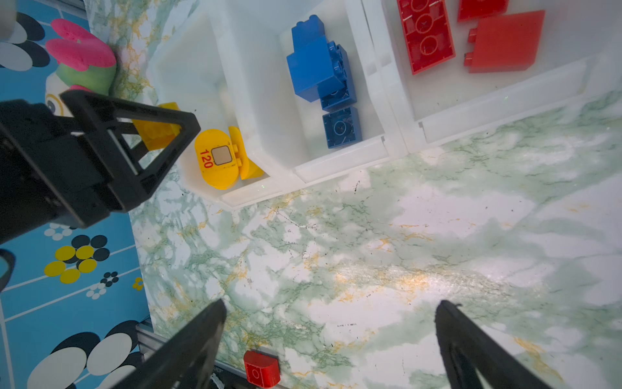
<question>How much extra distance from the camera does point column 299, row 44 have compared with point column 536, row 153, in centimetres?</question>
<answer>5.6</answer>
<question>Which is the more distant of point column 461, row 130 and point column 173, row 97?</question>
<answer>point column 173, row 97</answer>
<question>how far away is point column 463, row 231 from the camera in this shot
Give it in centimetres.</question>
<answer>20.2</answer>
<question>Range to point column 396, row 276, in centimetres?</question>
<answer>23.6</answer>
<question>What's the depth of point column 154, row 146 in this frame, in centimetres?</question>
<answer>21.2</answer>
